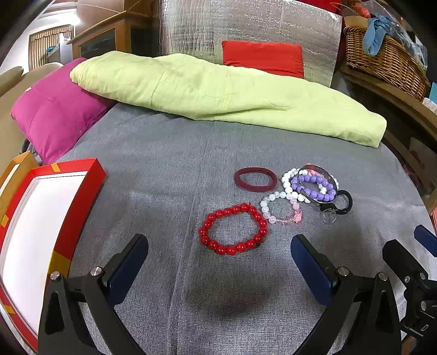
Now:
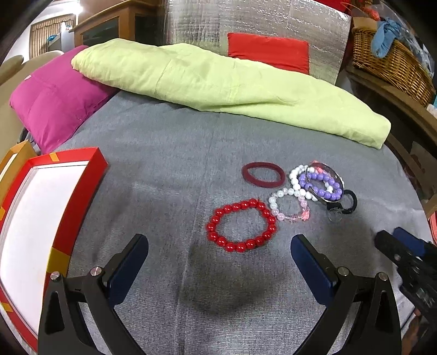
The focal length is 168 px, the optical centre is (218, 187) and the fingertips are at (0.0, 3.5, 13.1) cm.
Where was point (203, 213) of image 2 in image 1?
[196, 219]
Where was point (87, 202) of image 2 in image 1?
[86, 210]
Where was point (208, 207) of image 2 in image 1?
[201, 213]
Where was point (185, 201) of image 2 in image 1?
[179, 207]
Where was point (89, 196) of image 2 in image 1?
[88, 205]
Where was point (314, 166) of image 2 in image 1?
[307, 169]
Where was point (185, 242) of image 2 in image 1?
[178, 246]
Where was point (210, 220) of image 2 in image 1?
[203, 225]
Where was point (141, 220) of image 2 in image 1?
[137, 226]
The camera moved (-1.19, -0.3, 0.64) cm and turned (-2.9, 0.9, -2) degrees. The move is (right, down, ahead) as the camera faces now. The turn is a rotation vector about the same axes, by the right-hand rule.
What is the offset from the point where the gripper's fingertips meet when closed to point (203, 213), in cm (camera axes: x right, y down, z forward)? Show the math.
Same point in image 1: (196, 219)
Lens distortion: too large to triangulate
Estimated depth ≈ 16.6 cm
Right of the camera = (x - centre x) × depth / focal length = (203 - 218) × 16.6 / 168 = -1.5 cm
Down from the camera = (y - centre y) × depth / focal length = (213 - 187) × 16.6 / 168 = 2.6 cm
From the fingertips = (right, down, depth) - fingertips = (-1.5, 2.6, 16.6) - (0.0, 3.5, 13.1) = (-1.5, -0.9, 3.5) cm
Would the fingertips close on that exact spot? no
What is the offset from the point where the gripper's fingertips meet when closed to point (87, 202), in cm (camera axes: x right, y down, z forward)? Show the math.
Same point in image 1: (86, 210)
Lens distortion: too large to triangulate
Estimated depth ≈ 14.6 cm
Right of the camera ≈ -14.7 cm
Down from the camera ≈ 1.6 cm
From the fingertips = (right, down, depth) - fingertips = (-14.7, 1.6, 14.6) - (0.0, 3.5, 13.1) = (-14.7, -1.9, 1.5) cm
Would the fingertips close on that exact spot? no
